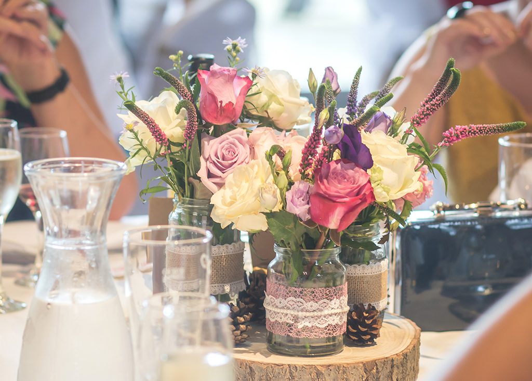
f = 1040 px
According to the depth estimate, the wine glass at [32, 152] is 52.8 inches from the camera.
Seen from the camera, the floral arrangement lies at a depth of 36.5 inches.
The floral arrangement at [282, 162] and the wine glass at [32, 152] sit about 20.4 inches from each other.
